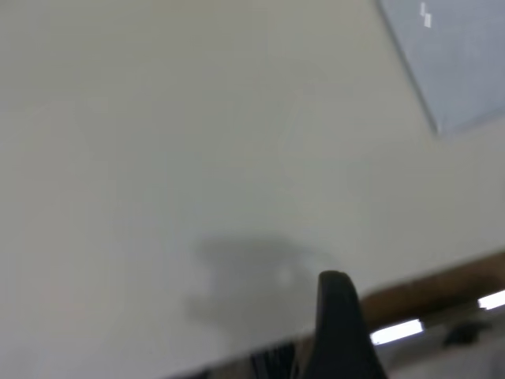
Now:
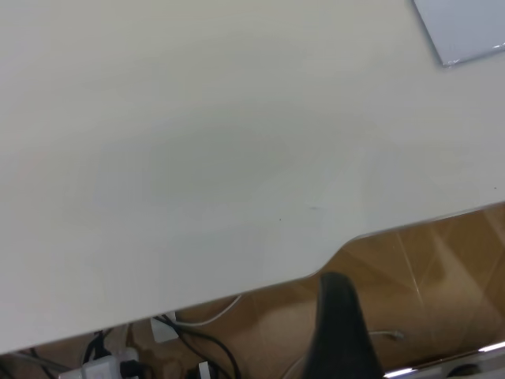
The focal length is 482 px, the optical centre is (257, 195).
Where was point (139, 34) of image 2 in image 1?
[161, 130]
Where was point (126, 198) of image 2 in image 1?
[171, 283]
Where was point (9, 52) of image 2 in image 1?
[50, 159]
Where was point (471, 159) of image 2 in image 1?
[461, 222]
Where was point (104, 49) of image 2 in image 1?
[133, 148]
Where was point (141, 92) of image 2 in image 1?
[171, 186]
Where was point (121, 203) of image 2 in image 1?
[168, 288]
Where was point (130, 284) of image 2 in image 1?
[184, 356]
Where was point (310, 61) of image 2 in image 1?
[315, 142]
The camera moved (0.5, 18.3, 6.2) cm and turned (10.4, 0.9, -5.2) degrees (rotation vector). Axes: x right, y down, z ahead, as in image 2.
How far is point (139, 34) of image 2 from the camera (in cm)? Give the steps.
Match in image 1: (161, 130)
Lens distortion: small
Without the rotation = (161, 130) rotated by (-10.4, -0.9, 5.2) degrees = (156, 209)
Parallax in y = 209 − 34 = 175 px
Pixels from centre = 209 − 195 = 14 px
Depth = (focal length × move down − pixels from centre × move ahead) ÷ parallax = (482 × 18.3 − 14 × 6.2) ÷ 175 = (8820.6 − 86.8) ÷ 175 = 8733.8 ÷ 175 = 49.9 cm
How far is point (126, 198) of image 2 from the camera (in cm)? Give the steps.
Match in image 1: (171, 283)
Lens distortion: small
Without the rotation = (171, 283) rotated by (-10.4, -0.9, 5.2) degrees = (146, 369)
Parallax in y = 369 − 198 = 171 px
Pixels from centre = 369 − 195 = 174 px
Depth = (focal length × move down − pixels from centre × move ahead) ÷ parallax = (482 × 18.3 − 174 × 6.2) ÷ 171 = (8820.6 − 1078.8) ÷ 171 = 7741.8 ÷ 171 = 45.3 cm
